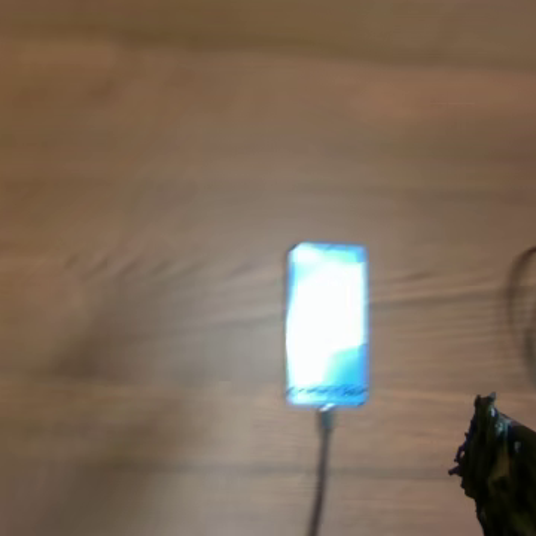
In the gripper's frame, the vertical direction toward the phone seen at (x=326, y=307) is down.
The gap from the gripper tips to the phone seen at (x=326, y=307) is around 40.3 centimeters.
